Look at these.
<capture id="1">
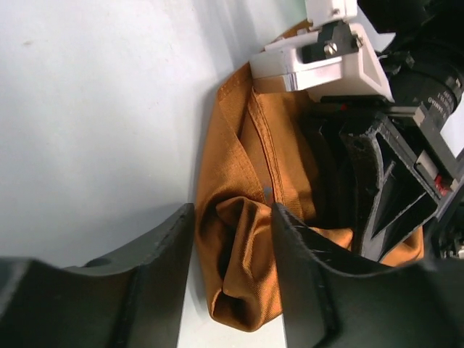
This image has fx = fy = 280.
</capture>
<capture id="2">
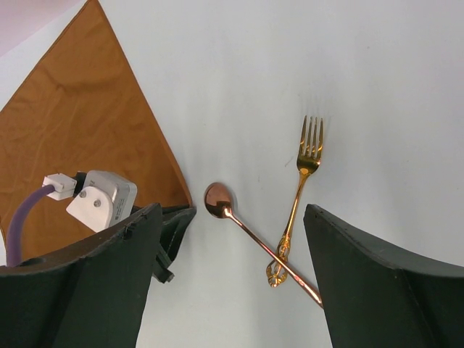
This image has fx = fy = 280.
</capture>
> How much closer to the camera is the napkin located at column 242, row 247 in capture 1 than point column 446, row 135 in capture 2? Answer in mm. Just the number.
124
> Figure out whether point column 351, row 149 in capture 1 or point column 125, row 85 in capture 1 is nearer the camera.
point column 125, row 85 in capture 1
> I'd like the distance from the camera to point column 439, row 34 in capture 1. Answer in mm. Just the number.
180
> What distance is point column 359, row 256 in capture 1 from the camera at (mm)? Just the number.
79
